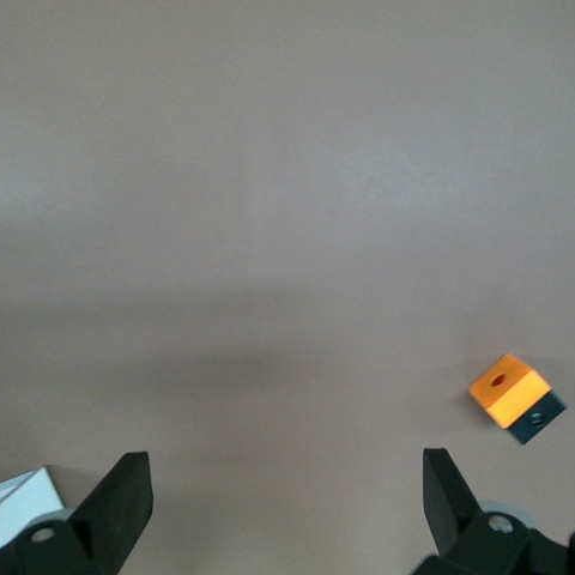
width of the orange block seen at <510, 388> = 7.3cm.
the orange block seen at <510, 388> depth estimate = 54.3cm.
